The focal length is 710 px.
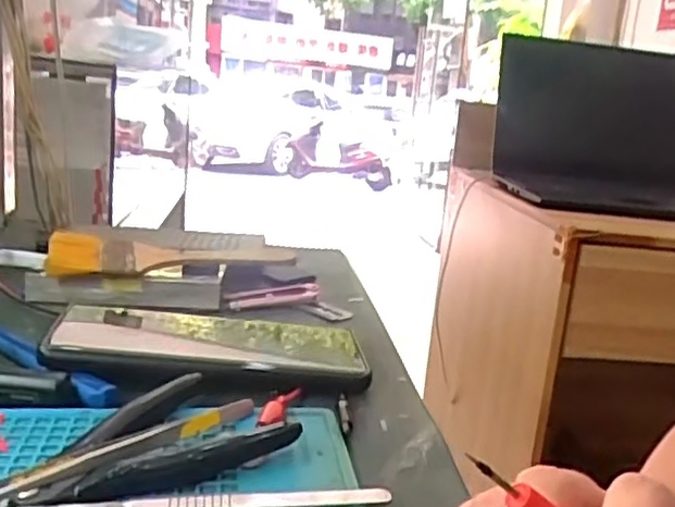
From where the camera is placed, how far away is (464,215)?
118.4cm

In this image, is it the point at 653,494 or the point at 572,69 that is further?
the point at 572,69

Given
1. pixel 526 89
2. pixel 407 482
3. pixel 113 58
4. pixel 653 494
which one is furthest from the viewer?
pixel 113 58

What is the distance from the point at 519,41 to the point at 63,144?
2.628 feet

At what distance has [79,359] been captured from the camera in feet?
1.147

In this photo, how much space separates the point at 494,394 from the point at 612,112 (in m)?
0.528

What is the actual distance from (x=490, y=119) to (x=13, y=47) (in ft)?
3.339

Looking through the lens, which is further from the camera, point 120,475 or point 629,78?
point 629,78

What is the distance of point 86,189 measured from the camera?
1250 millimetres

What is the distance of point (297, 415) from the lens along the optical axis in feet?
1.119

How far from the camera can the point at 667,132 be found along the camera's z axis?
1210 mm

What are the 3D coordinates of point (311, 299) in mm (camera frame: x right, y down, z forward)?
(-19, 33, 512)

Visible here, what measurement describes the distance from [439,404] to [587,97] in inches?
23.95

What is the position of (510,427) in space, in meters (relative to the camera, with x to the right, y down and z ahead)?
(0.253, 0.254, 1.023)

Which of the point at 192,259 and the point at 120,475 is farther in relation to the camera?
the point at 192,259

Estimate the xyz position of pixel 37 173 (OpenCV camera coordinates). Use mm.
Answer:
(-254, -68, 617)

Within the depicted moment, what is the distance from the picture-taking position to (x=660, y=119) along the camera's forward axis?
3.956ft

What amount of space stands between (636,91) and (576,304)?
1.773 feet

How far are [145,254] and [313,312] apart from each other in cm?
12.4

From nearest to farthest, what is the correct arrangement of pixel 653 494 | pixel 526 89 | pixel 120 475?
pixel 653 494, pixel 120 475, pixel 526 89

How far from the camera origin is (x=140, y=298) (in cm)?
48.0

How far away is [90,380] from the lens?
0.346 metres

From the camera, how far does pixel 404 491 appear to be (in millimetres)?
290
